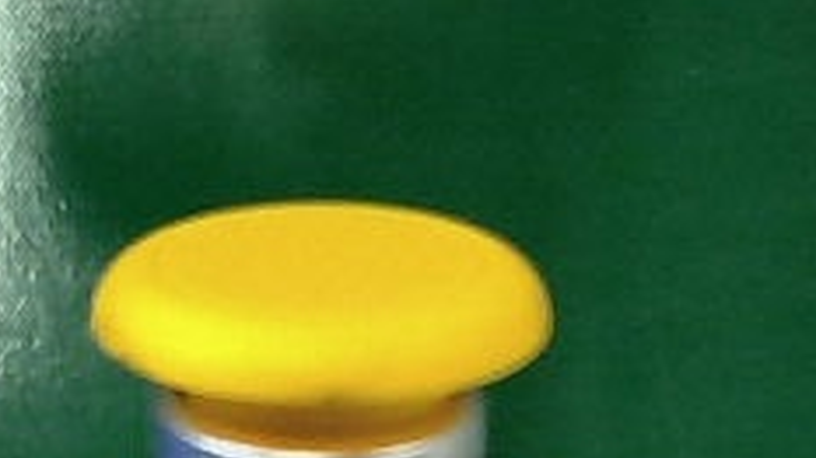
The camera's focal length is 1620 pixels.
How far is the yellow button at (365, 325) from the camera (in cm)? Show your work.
True size ~ 3.9 cm
Opposite edges: (92, 325), (548, 325)
Size in pixels = 548 - 92 = 456 px
Distance from the camera = focal length * true size / size in pixels = 1620 * 3.9 / 456 = 13.9 cm
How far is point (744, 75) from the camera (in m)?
0.218
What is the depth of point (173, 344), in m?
0.135
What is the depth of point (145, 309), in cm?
13.9
